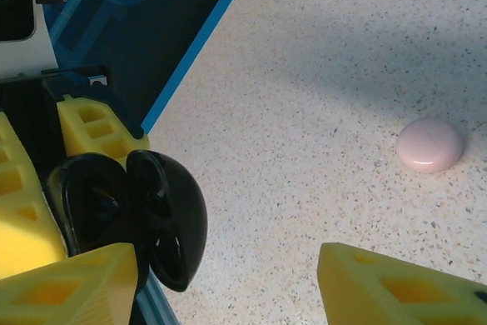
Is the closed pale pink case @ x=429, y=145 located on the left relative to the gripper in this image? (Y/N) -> N
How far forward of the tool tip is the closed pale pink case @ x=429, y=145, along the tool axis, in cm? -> Close to 17.0 centimetres.
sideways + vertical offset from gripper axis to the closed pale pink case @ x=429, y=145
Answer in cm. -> The gripper should go 17.0 centimetres to the right and 5.2 centimetres down.
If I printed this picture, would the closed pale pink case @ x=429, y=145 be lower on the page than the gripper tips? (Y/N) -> N.
